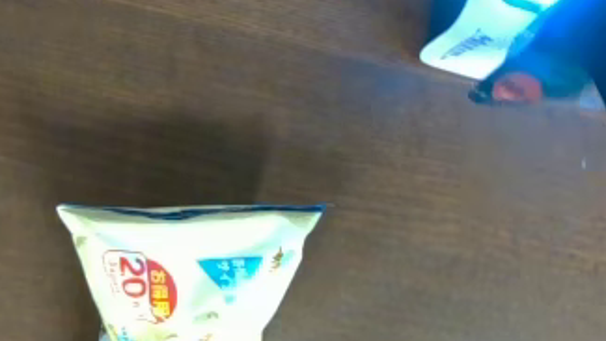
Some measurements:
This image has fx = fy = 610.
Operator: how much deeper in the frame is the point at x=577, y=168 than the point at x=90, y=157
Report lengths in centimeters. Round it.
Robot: 11 centimetres
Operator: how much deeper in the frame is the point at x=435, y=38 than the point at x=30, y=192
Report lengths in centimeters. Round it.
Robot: 6 centimetres
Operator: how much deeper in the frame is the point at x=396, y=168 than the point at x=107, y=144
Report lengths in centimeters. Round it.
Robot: 6 centimetres
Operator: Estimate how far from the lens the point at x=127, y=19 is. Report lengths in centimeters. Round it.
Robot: 34 centimetres
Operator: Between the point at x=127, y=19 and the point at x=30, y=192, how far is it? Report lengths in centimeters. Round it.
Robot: 11 centimetres
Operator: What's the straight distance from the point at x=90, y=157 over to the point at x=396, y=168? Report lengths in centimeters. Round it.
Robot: 19 centimetres
